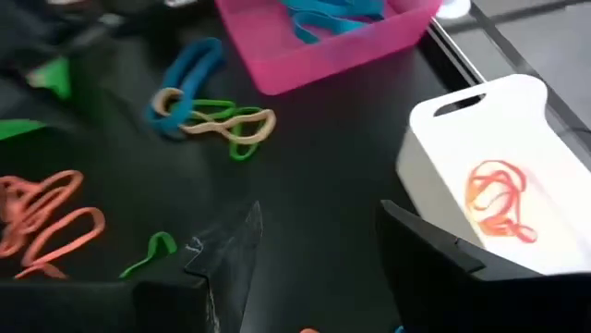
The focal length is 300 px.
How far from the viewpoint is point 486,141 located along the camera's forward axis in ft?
1.028

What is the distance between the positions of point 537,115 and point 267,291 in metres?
0.300

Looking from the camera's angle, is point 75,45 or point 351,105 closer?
point 75,45

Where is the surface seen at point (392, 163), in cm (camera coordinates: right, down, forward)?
(10.8, -0.1, 33.0)

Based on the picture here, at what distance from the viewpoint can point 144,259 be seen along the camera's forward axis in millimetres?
290

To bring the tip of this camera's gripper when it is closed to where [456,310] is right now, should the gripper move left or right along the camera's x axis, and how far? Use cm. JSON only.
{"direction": "right", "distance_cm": 2.3}

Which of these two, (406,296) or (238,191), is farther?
(238,191)

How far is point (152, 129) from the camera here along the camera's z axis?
0.362 metres

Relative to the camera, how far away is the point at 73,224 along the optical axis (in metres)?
0.309

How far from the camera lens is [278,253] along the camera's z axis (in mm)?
289

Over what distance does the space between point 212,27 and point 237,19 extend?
3.9 centimetres

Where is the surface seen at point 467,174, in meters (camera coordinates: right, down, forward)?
(0.181, 0.011, 0.312)

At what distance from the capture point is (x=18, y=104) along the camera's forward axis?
200 mm

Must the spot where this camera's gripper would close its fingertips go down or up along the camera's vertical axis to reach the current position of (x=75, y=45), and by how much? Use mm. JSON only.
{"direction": "up", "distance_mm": 104}

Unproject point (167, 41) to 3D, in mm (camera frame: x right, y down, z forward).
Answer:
(-183, -178, 432)

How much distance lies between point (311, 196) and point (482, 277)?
10.20 inches

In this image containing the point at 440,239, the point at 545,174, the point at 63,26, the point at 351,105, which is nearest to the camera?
the point at 440,239

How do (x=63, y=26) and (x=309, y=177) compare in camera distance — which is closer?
(x=63, y=26)

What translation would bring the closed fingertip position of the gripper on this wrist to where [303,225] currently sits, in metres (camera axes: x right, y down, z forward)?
(-0.001, 0.043, 0.193)

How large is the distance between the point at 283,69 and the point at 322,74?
6.5cm

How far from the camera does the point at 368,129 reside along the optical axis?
1.153 ft

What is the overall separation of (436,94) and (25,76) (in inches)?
15.68

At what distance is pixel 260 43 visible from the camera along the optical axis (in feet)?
1.372

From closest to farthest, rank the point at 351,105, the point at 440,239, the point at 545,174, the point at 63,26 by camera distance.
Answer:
the point at 440,239 → the point at 63,26 → the point at 545,174 → the point at 351,105

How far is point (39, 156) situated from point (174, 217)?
0.627ft

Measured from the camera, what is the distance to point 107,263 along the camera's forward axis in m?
0.289

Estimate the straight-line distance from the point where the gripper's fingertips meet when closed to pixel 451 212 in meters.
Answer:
0.175
